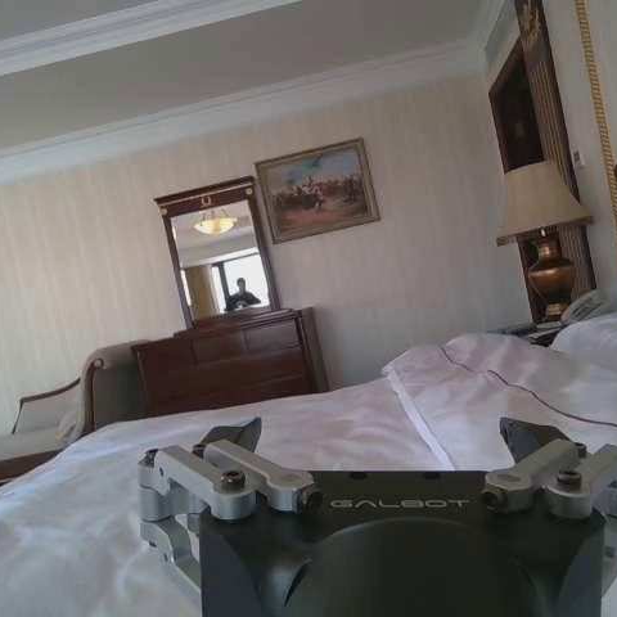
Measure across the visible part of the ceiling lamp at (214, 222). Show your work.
Actual size ≈ 26.3 cm
Endpoints: (199, 222), (235, 222)
Apparent size = 235 − 199 = 36 px
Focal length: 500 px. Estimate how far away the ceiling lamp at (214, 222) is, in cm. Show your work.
Distance from the camera = focal length × actual size ÷ apparent size = 500 × 26.3 ÷ 36 = 365.3 cm
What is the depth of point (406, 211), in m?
3.605
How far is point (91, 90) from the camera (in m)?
3.079
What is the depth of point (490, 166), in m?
3.552
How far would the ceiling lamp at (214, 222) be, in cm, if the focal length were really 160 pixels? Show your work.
Distance from the camera = focal length × actual size ÷ apparent size = 160 × 26.3 ÷ 36 = 116.9 cm
